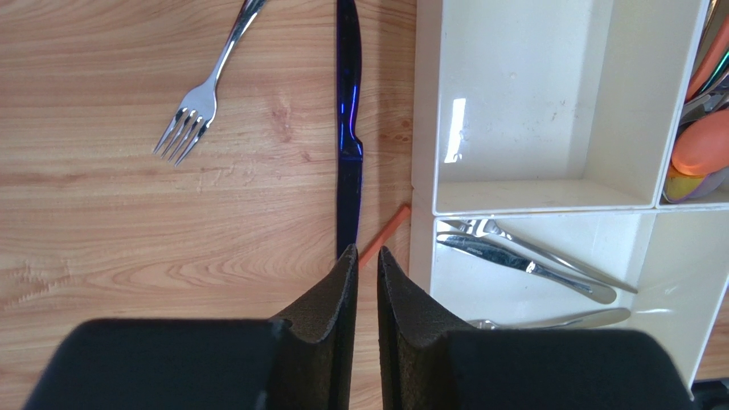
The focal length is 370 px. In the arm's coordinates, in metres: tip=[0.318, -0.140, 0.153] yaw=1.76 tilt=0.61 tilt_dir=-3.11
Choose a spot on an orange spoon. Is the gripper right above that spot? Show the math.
Orange spoon: pixel (699, 157)
Spot straight below the gripper: (349, 182)
Offset right in the picture: about 0.217 m
Offset up in the picture: about 0.030 m
Picture right, in the arm's axes = (cos(yaw), sin(yaw)) = (cos(1.76), sin(1.76)) = (-0.188, 0.982)
Picture up, in the arm's axes = (-sin(yaw), cos(yaw)) = (-0.982, -0.188)
Move = offset right * picture right + offset up * picture up = 0.217 * (-0.188, 0.982) + 0.030 * (-0.982, -0.188) = (-0.070, 0.207) m
Target = tip + move = (0.318, -0.140) + (-0.070, 0.207) = (0.248, 0.067) m
Distance to move = sqrt((-0.070)^2 + 0.207^2) = 0.219 m
Lined up (within 0.02 m)? 0.219 >= 0.02, so no
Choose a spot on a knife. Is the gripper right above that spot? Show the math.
Knife: pixel (348, 20)
Spot straight below the gripper: (349, 182)
Offset right in the picture: about -0.002 m
Offset up in the picture: about 0.114 m
Picture right, in the arm's axes = (cos(yaw), sin(yaw)) = (cos(1.76), sin(1.76)) = (-0.188, 0.982)
Picture up, in the arm's axes = (-sin(yaw), cos(yaw)) = (-0.982, -0.188)
Move = offset right * picture right + offset up * picture up = -0.002 * (-0.188, 0.982) + 0.114 * (-0.982, -0.188) = (-0.112, -0.023) m
Target = tip + move = (0.318, -0.140) + (-0.112, -0.023) = (0.206, -0.163) m
Distance to move = sqrt((-0.112)^2 + (-0.023)^2) = 0.114 m
Lined up (within 0.02 m)? 0.114 >= 0.02, so no
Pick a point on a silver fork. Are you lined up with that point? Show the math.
Silver fork: pixel (193, 117)
Spot straight below the gripper: (349, 182)
Offset right in the picture: about -0.111 m
Offset up in the picture: about 0.049 m
Picture right, in the arm's axes = (cos(yaw), sin(yaw)) = (cos(1.76), sin(1.76)) = (-0.188, 0.982)
Picture up, in the arm's axes = (-sin(yaw), cos(yaw)) = (-0.982, -0.188)
Move = offset right * picture right + offset up * picture up = -0.111 * (-0.188, 0.982) + 0.049 * (-0.982, -0.188) = (-0.027, -0.118) m
Target = tip + move = (0.318, -0.140) + (-0.027, -0.118) = (0.291, -0.258) m
Distance to move = sqrt((-0.027)^2 + (-0.118)^2) = 0.121 m
Lined up (within 0.02 m)? 0.121 >= 0.02, so no
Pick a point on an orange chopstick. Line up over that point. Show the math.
Orange chopstick: pixel (385, 234)
Spot straight below the gripper: (349, 182)
Offset right in the picture: about 0.029 m
Offset up in the picture: about -0.043 m
Picture right, in the arm's axes = (cos(yaw), sin(yaw)) = (cos(1.76), sin(1.76)) = (-0.188, 0.982)
Picture up, in the arm's axes = (-sin(yaw), cos(yaw)) = (-0.982, -0.188)
Move = offset right * picture right + offset up * picture up = 0.029 * (-0.188, 0.982) + (-0.043) * (-0.982, -0.188) = (0.037, 0.037) m
Target = tip + move = (0.318, -0.140) + (0.037, 0.037) = (0.355, -0.103) m
Distance to move = sqrt(0.037^2 + 0.037^2) = 0.052 m
Lined up before the move (within 0.02 m)? 0.052 >= 0.02, so no
